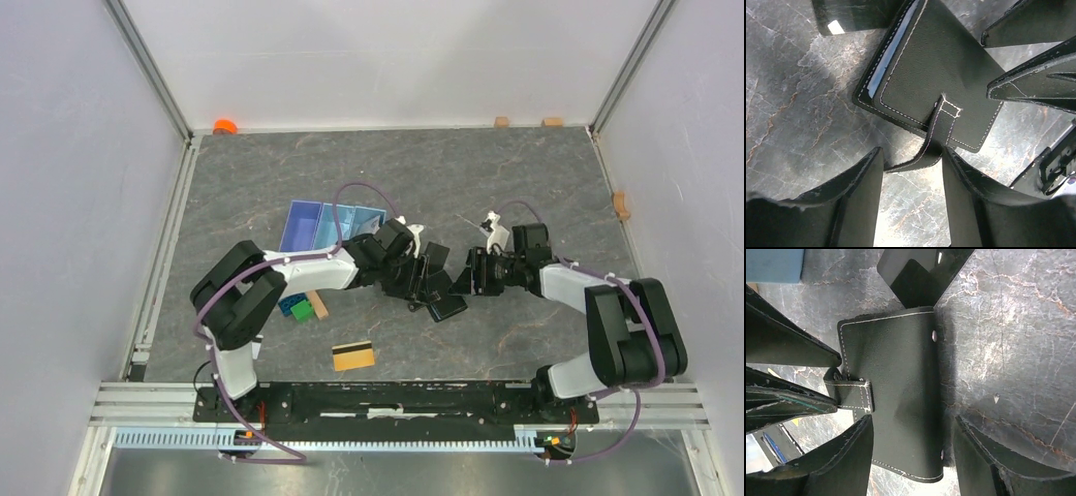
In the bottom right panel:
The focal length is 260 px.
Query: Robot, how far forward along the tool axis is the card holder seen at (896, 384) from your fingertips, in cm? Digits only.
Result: 2.0
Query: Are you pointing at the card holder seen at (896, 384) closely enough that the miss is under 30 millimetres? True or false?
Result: true
